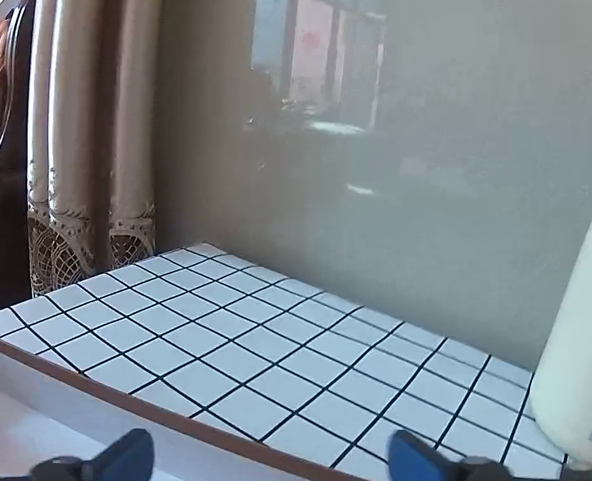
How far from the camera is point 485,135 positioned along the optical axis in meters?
0.420

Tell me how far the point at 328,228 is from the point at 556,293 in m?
0.255

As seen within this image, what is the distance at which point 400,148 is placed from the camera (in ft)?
1.547

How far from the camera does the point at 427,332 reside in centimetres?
45.0

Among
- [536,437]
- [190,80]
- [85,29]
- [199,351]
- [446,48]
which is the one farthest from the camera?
[190,80]

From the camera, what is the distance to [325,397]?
335mm

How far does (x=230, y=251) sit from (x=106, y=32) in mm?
341

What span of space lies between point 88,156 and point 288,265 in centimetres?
30.0

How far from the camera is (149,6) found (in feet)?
1.763

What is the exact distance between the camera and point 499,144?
41.3 centimetres

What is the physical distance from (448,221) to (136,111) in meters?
0.401

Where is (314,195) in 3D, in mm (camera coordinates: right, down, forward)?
(21, -51, 538)

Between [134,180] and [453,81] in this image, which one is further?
[134,180]

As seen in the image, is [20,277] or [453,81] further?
[20,277]

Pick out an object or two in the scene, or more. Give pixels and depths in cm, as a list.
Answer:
- shallow white box [187,427]: 22.5 cm

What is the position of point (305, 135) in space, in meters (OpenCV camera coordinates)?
(0.011, -0.120, 0.532)

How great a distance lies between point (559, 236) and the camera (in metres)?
0.392

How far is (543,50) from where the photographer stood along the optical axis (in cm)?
37.1
